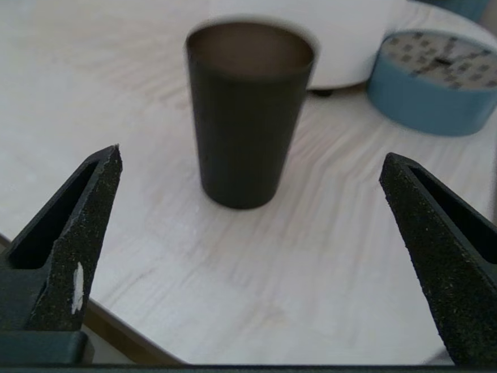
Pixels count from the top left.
What would the dark tumbler cup measure tip to tip?
a) 7.6 cm
b) 13.7 cm
Answer: b
Compute the depth of the dark tumbler cup in camera coordinates.
a) 13.8 cm
b) 46.2 cm
c) 25.2 cm
Answer: c
In this image, is the dark tumbler cup narrower than 20 cm?
a) No
b) Yes
Answer: b
